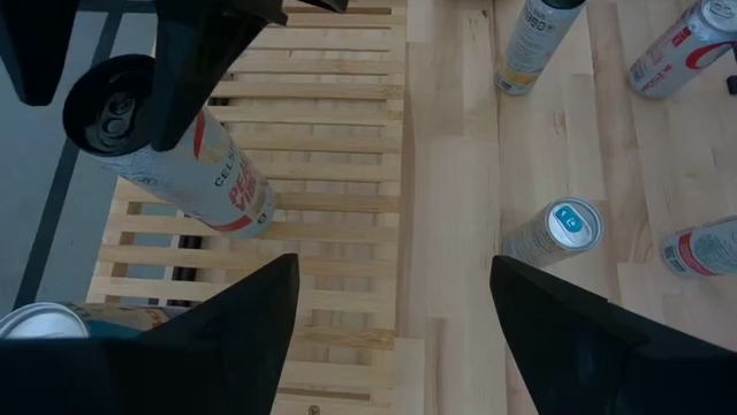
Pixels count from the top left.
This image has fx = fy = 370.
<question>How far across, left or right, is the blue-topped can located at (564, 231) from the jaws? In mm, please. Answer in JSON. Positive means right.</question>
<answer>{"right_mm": 164}</answer>
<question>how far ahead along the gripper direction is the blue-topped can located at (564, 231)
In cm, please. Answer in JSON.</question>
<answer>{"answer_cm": 21.4}</answer>
